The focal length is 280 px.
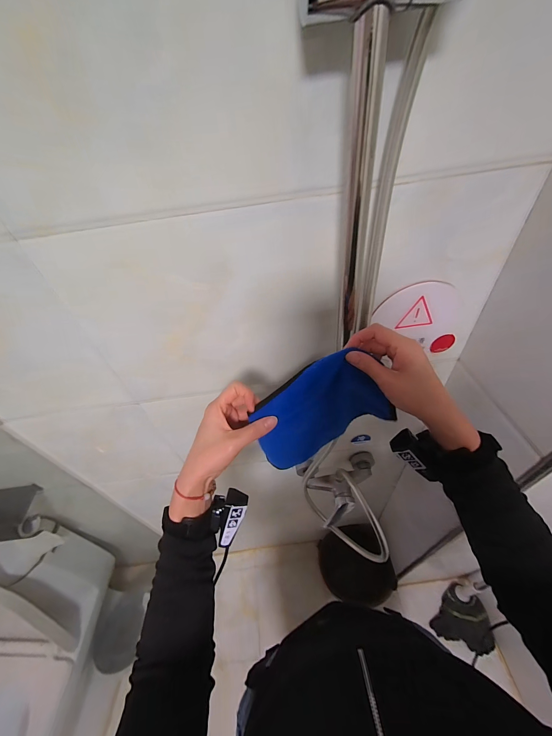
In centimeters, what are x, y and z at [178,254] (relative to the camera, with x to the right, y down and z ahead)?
(-11.9, -13.9, 34.1)

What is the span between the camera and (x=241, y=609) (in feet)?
3.34

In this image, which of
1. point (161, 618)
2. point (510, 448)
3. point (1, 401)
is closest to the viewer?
point (161, 618)

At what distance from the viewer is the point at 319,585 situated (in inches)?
40.06

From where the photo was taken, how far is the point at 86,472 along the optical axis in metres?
0.65

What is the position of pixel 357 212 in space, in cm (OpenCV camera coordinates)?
(8.1, -15.3, 27.4)

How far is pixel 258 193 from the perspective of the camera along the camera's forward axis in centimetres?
30.9

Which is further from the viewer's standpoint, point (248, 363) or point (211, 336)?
point (248, 363)

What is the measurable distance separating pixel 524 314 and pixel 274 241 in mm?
333

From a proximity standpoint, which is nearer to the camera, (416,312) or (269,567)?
(416,312)

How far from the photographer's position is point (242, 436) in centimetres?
32.2

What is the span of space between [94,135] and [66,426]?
495 millimetres

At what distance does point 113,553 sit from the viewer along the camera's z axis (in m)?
0.97

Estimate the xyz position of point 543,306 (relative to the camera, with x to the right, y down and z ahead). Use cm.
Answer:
(31.9, -7.3, 33.1)

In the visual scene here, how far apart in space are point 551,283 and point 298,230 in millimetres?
296

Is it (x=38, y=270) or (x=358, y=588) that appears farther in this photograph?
(x=358, y=588)

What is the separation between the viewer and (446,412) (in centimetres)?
28.8

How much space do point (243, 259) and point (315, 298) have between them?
114mm

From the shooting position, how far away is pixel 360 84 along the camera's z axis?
0.696ft

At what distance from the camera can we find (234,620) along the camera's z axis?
99.9 cm

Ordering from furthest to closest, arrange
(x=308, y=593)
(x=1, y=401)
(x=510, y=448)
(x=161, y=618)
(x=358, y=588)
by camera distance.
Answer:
(x=358, y=588)
(x=308, y=593)
(x=1, y=401)
(x=510, y=448)
(x=161, y=618)

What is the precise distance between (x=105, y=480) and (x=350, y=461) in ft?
2.03

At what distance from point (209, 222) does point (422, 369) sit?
0.952 feet
